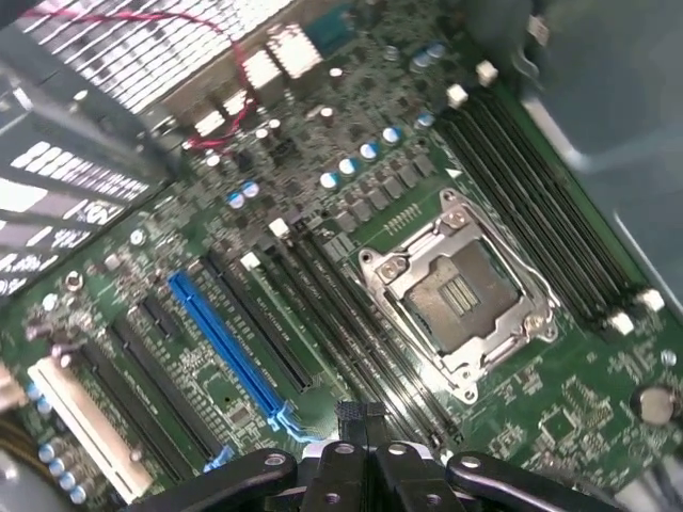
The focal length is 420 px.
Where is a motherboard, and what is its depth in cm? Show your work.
Pixel: (390, 244)
Edges: (62, 262), (619, 242)
Size in the image = √((619 - 62)² + (262 - 242)²) = 557 px
Actual size ≈ 31.0 cm
Distance from the camera = focal length × actual size / size in the image = 420 × 31.0 / 557 = 23.4 cm
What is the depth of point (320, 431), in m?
0.230
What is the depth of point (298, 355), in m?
0.231
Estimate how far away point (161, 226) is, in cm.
22.9
